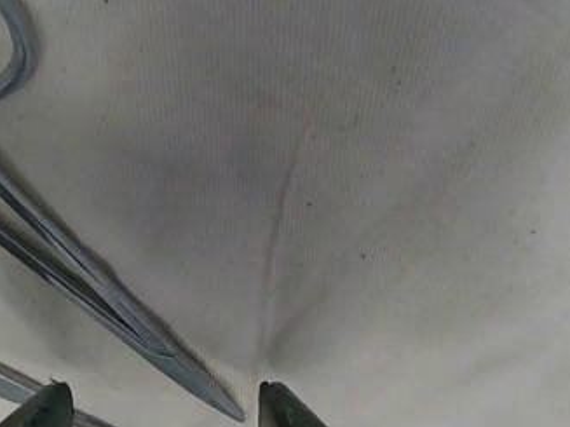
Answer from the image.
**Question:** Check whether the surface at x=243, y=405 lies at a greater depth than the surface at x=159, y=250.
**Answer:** yes

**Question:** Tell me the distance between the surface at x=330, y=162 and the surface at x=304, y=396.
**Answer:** The direct distance between the surface at x=330, y=162 and the surface at x=304, y=396 works out to 0.073 m.

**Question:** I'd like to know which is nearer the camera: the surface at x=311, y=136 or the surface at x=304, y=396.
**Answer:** Out of the surface at x=311, y=136 and the surface at x=304, y=396, closest to the camera is the surface at x=311, y=136.

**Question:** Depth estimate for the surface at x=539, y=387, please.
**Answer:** The z-distance from the camera to the surface at x=539, y=387 is 0.164 m.

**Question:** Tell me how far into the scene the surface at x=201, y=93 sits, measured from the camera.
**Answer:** Along the camera's viewing axis, the surface at x=201, y=93 is 0.102 m out.

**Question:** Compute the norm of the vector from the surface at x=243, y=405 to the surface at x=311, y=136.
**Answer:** Taking depth into account, the surface at x=243, y=405 and the surface at x=311, y=136 are 0.084 m apart.

